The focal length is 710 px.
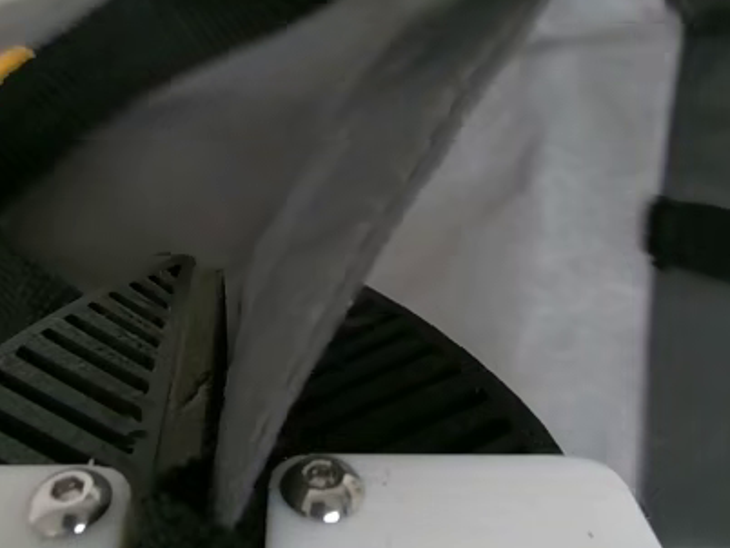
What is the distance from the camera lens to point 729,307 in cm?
37.0

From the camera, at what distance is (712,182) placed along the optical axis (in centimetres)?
39.8

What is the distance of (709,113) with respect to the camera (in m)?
0.409

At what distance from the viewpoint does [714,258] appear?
1.247 feet
